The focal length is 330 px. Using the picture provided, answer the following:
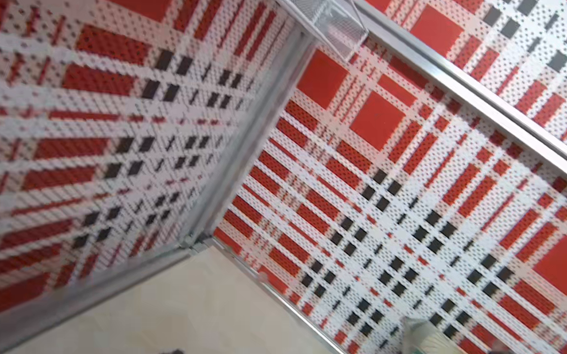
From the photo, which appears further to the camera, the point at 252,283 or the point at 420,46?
the point at 252,283

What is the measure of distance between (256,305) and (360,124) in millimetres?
327

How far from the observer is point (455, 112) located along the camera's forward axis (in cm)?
47.0

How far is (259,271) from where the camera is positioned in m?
0.656

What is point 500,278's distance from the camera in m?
0.481

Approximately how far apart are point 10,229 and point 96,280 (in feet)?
0.579

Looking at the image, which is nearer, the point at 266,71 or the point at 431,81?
the point at 431,81

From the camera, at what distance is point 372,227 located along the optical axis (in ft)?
1.817

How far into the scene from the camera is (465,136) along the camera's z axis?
470mm

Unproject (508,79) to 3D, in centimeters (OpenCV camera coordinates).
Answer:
(31.9, -13.1, 42.7)

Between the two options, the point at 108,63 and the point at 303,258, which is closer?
the point at 108,63

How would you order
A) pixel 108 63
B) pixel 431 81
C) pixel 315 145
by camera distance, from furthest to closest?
pixel 315 145 → pixel 431 81 → pixel 108 63

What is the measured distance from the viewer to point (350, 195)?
0.561 metres

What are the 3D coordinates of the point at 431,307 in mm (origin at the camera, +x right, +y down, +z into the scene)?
(258, 213, 534)

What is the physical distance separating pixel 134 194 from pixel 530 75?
22.09 inches

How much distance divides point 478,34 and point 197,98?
396 millimetres

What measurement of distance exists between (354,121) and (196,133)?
24.5 centimetres

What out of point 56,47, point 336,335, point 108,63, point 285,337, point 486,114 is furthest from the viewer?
point 336,335

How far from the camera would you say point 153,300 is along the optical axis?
1.508ft

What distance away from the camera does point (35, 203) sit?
354 mm

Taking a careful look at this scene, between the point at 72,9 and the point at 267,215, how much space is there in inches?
16.91

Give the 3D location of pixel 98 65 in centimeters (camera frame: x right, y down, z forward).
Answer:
(-15.4, -8.8, 31.0)

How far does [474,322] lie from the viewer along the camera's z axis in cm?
50.9
